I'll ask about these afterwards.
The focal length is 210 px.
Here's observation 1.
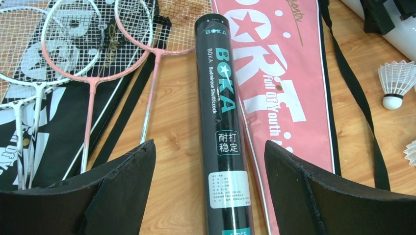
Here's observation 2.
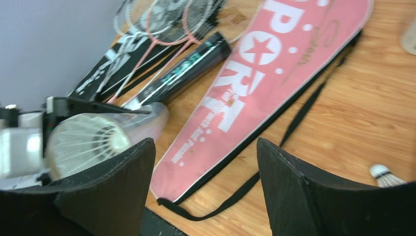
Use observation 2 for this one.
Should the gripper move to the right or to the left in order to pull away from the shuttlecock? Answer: left
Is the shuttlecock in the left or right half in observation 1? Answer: right
